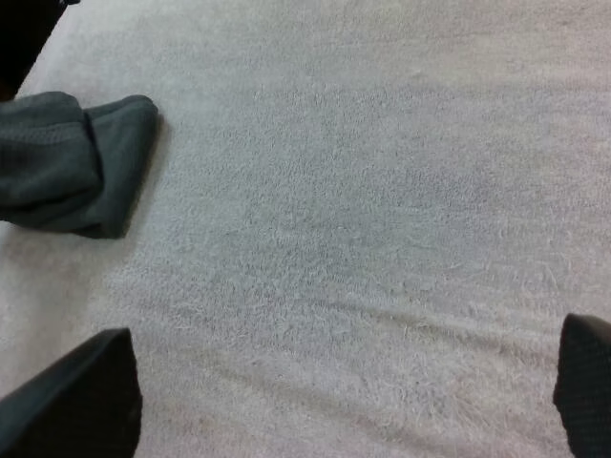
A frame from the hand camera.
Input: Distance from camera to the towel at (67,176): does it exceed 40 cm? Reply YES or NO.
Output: YES.
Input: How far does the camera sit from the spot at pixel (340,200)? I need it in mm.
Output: 468 mm.
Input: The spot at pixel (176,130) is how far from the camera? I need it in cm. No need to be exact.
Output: 59 cm.
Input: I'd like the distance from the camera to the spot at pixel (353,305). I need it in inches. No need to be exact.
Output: 17 in.
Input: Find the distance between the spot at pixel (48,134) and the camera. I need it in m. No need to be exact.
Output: 0.59 m.
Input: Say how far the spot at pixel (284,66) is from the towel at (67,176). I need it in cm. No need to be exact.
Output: 23 cm.
